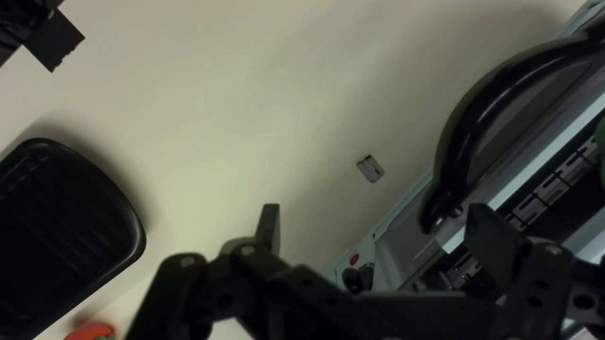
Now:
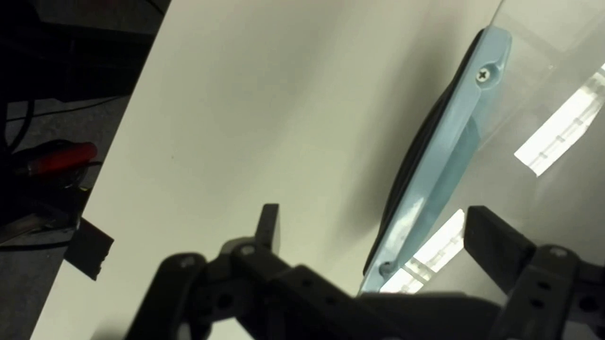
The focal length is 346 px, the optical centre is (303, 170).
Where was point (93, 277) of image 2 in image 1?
[47, 67]
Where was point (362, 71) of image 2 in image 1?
out of view
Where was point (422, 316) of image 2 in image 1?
on the gripper
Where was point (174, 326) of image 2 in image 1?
on the gripper
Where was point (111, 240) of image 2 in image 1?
[79, 35]
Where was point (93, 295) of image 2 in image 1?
[40, 85]
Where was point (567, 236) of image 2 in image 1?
[409, 104]
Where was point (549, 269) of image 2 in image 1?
on the gripper
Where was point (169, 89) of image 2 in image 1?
out of view
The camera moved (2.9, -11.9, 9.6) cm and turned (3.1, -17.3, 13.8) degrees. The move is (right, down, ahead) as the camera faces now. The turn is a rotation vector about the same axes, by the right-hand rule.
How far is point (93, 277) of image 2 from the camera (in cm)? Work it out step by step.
Match in image 1: (47, 67)
Lens distortion: small
Without the rotation = (47, 67) rotated by (-3.1, 17.3, -13.8) degrees = (172, 143)
Shift in y = 143 - 277 = -134 px
Pixels from centre = 143 - 170 = -27 px
Depth = (focal length * move down - pixels from centre * move ahead) / shift = (346 * (-11.9) - (-27) * 9.6) / (-134) = (-4117.4 - (-259.2)) / (-134) = -3858.2 / (-134) = 28.8 cm
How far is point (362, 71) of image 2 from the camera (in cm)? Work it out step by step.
Match in image 1: out of view, so can't triangulate
Estimated depth ≈ 19.5 cm
